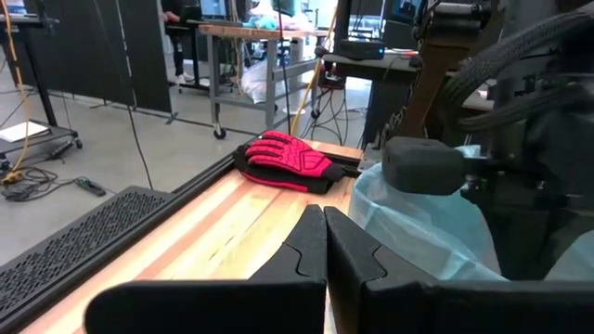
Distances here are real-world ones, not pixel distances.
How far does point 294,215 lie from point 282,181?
9.9cm

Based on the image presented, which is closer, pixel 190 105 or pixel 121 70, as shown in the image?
pixel 121 70

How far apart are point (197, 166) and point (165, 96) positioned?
137.7cm

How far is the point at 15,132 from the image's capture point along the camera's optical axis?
92.10 inches

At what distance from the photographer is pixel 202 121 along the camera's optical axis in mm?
3273

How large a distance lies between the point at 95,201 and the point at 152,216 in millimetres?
1725

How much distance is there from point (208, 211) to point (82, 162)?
7.622 feet

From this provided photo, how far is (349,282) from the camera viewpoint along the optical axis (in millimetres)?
69

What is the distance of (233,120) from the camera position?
335.4 centimetres

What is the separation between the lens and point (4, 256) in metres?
1.45

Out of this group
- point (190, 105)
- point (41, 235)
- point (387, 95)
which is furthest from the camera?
point (190, 105)

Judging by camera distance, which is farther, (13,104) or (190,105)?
(190,105)

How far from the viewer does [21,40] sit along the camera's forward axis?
2.13 m

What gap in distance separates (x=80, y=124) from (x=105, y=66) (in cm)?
70.6

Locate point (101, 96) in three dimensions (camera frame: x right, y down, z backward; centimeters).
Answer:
(-225.8, -84.8, -339.5)

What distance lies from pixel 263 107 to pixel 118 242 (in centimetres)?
225.4

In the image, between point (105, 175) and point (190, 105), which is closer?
point (105, 175)

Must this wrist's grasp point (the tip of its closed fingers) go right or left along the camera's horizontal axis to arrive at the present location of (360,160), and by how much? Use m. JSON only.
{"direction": "right", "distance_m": 0.145}

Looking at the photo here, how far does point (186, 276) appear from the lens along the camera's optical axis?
1.397 ft

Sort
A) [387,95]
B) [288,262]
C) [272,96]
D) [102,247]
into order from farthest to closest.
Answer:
1. [272,96]
2. [387,95]
3. [102,247]
4. [288,262]

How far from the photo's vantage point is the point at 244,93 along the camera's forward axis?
113.06 inches

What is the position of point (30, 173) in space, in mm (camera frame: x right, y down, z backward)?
(-1917, 19, -2113)

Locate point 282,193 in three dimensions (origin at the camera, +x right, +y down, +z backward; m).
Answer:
(-0.036, 0.049, -0.641)

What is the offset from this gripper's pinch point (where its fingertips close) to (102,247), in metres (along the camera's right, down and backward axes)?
(-0.299, 0.094, -0.327)

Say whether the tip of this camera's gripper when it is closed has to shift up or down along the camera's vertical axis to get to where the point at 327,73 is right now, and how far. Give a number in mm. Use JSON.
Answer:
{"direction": "up", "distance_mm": 356}

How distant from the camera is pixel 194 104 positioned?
379.6cm

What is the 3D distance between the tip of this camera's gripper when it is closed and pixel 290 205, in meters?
0.50
